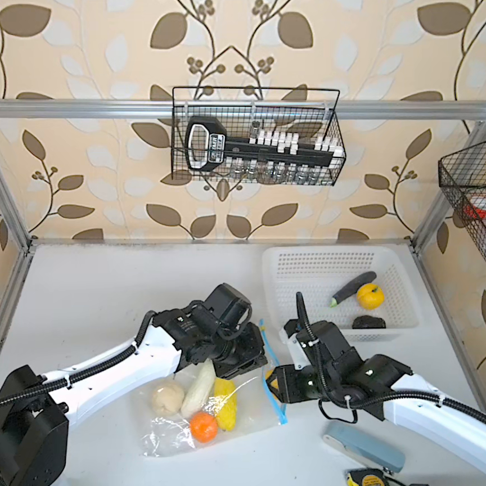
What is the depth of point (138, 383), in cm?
54.1
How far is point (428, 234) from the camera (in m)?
1.213
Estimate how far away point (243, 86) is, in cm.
91.0
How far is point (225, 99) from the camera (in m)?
0.931
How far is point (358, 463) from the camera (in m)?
0.838
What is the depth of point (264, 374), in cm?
79.0
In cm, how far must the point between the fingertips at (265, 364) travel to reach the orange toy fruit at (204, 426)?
18.0
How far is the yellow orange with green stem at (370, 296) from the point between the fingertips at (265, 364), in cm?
39.7
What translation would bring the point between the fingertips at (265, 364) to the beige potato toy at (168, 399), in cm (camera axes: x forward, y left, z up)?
7.5, 19.1, -8.9
